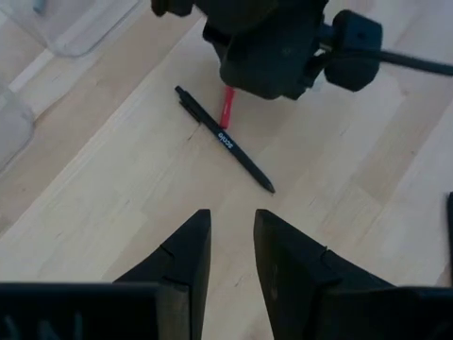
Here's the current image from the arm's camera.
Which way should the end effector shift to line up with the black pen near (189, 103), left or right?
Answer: Left
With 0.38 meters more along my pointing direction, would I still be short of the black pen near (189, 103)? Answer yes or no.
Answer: No
